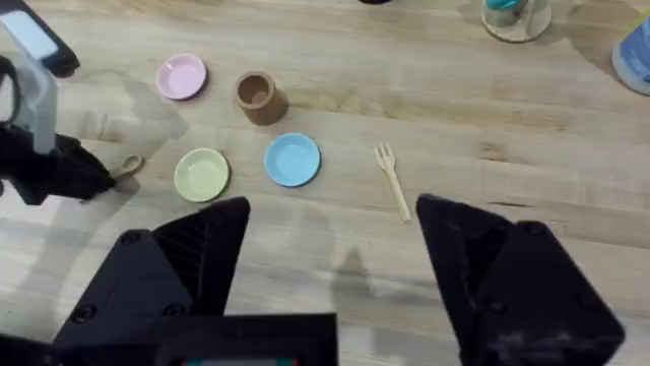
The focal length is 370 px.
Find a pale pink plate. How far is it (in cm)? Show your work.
Position in the image: (181, 76)
Edges: (156, 76), (206, 76)
Apparent size = 206 - 156 = 50 px
True size ≈ 8.1 cm
Depth = focal length * true size / apparent size = 370 * 8.1 / 50 = 59.9 cm
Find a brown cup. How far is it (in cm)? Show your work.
Position in the image: (262, 102)
Edges: (241, 76), (279, 120)
Apparent size = sqrt((279 - 241)^2 + (120 - 76)^2) = 58 px
True size ≈ 8.0 cm
Depth = focal length * true size / apparent size = 370 * 8.0 / 58 = 51.0 cm
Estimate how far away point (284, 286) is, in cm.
48.7
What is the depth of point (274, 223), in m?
0.511
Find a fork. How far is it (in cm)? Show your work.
Position in the image: (384, 156)
Edges: (379, 144), (410, 219)
Apparent size = sqrt((410 - 379)^2 + (219 - 144)^2) = 81 px
True size ≈ 11.4 cm
Depth = focal length * true size / apparent size = 370 * 11.4 / 81 = 52.1 cm
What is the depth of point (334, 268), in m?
0.487
